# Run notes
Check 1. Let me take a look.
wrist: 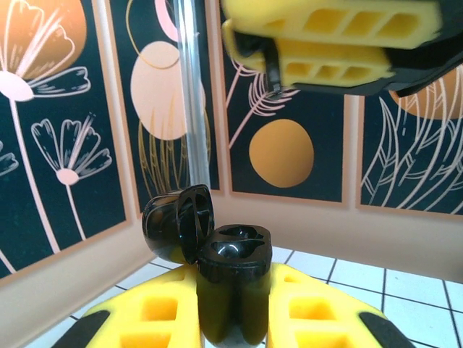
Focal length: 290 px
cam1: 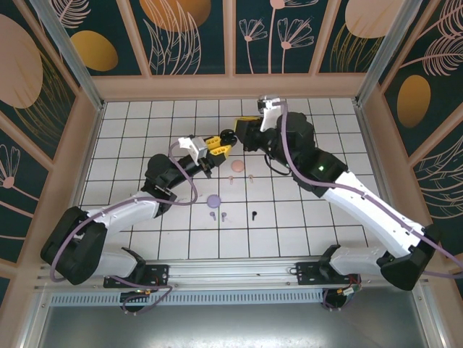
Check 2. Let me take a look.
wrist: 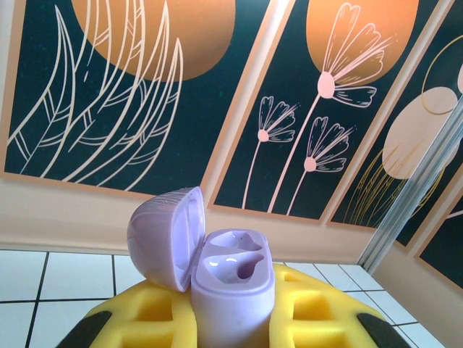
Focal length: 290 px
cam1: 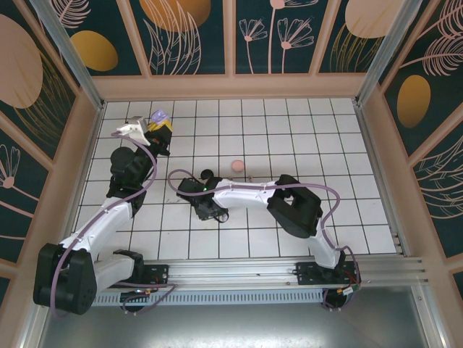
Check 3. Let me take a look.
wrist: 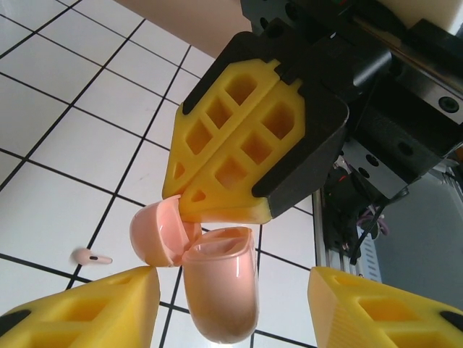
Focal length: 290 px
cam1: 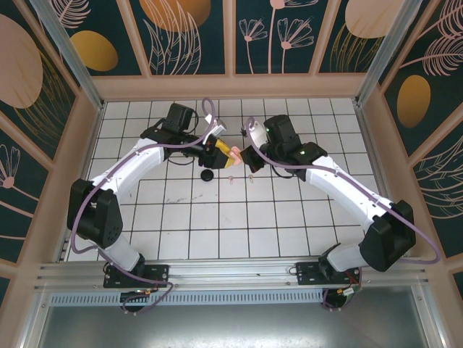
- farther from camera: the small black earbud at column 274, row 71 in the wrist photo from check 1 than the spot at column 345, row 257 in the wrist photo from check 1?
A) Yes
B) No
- B
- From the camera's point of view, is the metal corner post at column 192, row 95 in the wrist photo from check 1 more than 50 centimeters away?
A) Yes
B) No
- A
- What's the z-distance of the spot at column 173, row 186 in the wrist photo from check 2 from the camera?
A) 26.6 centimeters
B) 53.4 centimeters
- B
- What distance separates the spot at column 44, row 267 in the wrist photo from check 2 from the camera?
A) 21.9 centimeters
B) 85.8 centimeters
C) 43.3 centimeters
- C
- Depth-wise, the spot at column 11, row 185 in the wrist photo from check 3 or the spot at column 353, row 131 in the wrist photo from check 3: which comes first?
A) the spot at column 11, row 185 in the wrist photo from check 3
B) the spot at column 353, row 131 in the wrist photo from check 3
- B
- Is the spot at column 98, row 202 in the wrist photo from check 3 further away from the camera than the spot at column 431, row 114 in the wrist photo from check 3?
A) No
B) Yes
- B
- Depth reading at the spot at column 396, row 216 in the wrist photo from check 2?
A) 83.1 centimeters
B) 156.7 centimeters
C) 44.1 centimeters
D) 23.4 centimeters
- A
